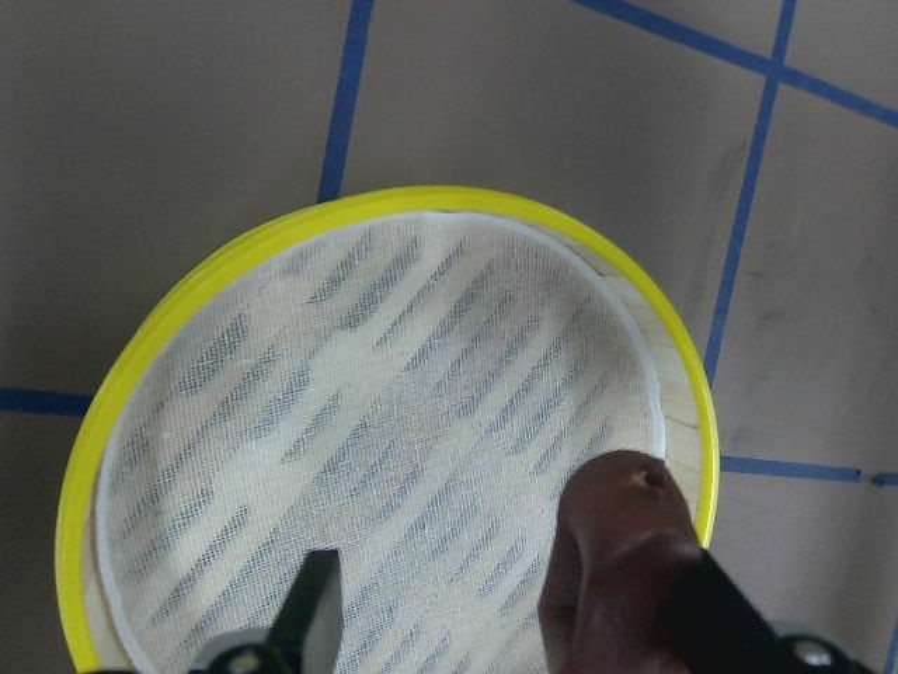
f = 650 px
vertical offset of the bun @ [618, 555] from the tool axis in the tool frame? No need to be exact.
17 millimeters up

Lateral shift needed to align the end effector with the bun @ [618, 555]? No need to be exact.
21 millimeters to the right

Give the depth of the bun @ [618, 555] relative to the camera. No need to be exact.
about 131 millimeters

